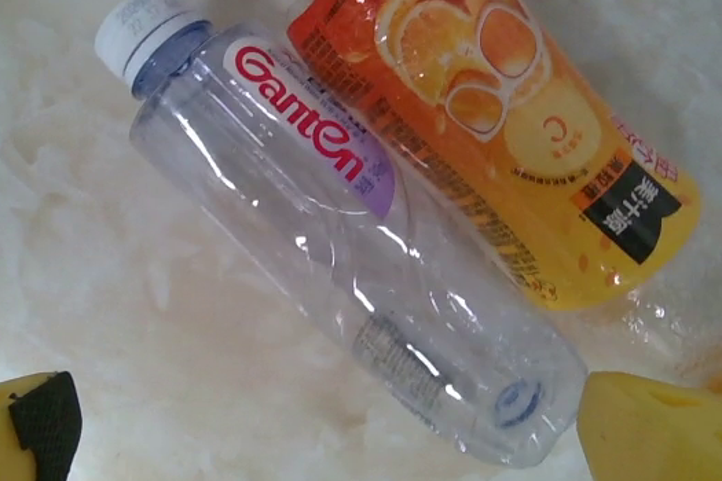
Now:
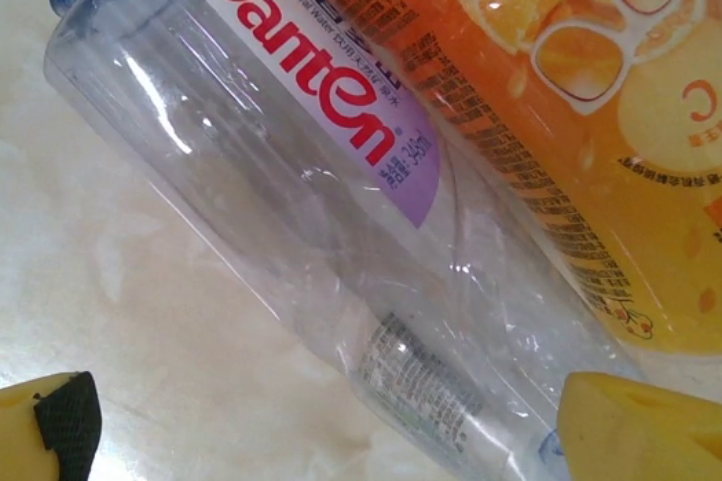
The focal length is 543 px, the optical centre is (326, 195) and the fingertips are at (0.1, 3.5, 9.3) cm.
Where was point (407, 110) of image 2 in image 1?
[371, 146]
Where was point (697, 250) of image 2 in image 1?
[570, 228]
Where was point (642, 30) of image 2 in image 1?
[511, 87]
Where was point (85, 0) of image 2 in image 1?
[162, 87]
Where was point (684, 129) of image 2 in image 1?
[548, 147]
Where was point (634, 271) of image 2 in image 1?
[536, 248]
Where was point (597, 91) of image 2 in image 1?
[490, 126]
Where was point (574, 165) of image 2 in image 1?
[484, 177]
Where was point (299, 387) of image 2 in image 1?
[308, 374]
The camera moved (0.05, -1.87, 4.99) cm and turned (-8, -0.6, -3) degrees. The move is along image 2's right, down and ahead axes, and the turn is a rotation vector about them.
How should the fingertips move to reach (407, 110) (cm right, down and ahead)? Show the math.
Match in image 1: (371, 146)
Lens distortion: small
With the camera's turn undone = (371, 146) rotated by (8, 0.6, 3) degrees = (382, 71)
Disparity in y = 71 - 110 = -39 px
Pixels from centre = 71 - 195 = -124 px
Depth = (focal length * move down - pixels from centre * move ahead) / disparity = (543 * (-1.87) - (-124) * 4.99) / (-39) = (-1015.41 - (-618.76)) / (-39) = -396.65 / (-39) = 10.2 cm
Right of the camera = (x - centre x) * depth / focal length = (407 - 326) * 10.2 / 543 = 1.5 cm
Down from the camera = (y - centre y) * depth / focal length = (110 - 195) * 10.2 / 543 = -1.6 cm
From the fingertips = (right, down, depth) - fingertips = (1.5, -1.6, 10.2) - (0.1, 3.5, 9.3) = (1.4, -5.1, 0.9) cm
Between the fingers? no
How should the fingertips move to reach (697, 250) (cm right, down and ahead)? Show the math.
Match in image 1: (570, 228)
Lens distortion: small
With the camera's turn undone = (570, 228) rotated by (8, 0.6, 3) degrees = (577, 165)
Disparity in x = 577 - 697 = -120 px
Pixels from centre = 577 - 326 = 251 px
Depth = (focal length * move right - pixels from centre * move ahead) / disparity = (543 * 0.05 - 251 * 4.99) / (-120) = (27.15 - 1252.49) / (-120) = -1225.34 / (-120) = 10.2 cm
Right of the camera = (x - centre x) * depth / focal length = (697 - 326) * 10.2 / 543 = 7.0 cm
Down from the camera = (y - centre y) * depth / focal length = (250 - 195) * 10.2 / 543 = 1.0 cm
From the fingertips = (right, down, depth) - fingertips = (7.0, 1.0, 10.2) - (0.1, 3.5, 9.3) = (6.9, -2.5, 0.9) cm
Between the fingers? no
